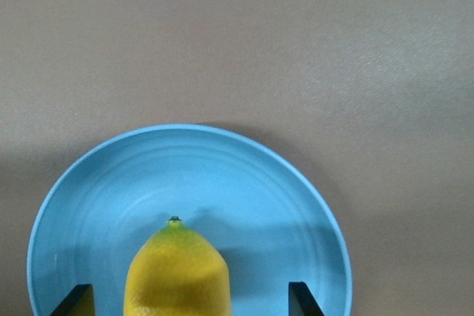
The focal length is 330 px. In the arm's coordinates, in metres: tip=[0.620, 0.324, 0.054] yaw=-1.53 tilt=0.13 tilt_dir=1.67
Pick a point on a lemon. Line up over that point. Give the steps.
Lemon: pixel (178, 314)
Where the gripper would land: (193, 283)
Offset right in the picture ≈ -0.007 m
Offset up in the picture ≈ -0.013 m
Picture right, in the arm's axes = (cos(yaw), sin(yaw)) = (cos(-1.53), sin(-1.53)) = (0.041, -0.999)
Picture up, in the arm's axes = (-sin(yaw), cos(yaw)) = (0.999, 0.041)
Move = offset right * picture right + offset up * picture up = -0.007 * (0.041, -0.999) + (-0.013) * (0.999, 0.041) = (-0.013, 0.006) m
Target = tip + move = (0.620, 0.324) + (-0.013, 0.006) = (0.607, 0.330) m
Distance to move = sqrt((-0.013)^2 + 0.006^2) = 0.014 m
Lined up already (within 0.02 m)? 0.014 < 0.02, so yes
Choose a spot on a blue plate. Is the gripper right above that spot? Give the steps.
Blue plate: pixel (233, 190)
Where the gripper would land: (193, 283)
Offset right in the picture ≈ 0.018 m
Offset up in the picture ≈ 0.040 m
Picture right, in the arm's axes = (cos(yaw), sin(yaw)) = (cos(-1.53), sin(-1.53)) = (0.041, -0.999)
Picture up, in the arm's axes = (-sin(yaw), cos(yaw)) = (0.999, 0.041)
Move = offset right * picture right + offset up * picture up = 0.018 * (0.041, -0.999) + 0.040 * (0.999, 0.041) = (0.041, -0.016) m
Target = tip + move = (0.620, 0.324) + (0.041, -0.016) = (0.661, 0.308) m
Distance to move = sqrt(0.041^2 + (-0.016)^2) = 0.044 m
Lined up (within 0.02 m)? 0.044 >= 0.02, so no
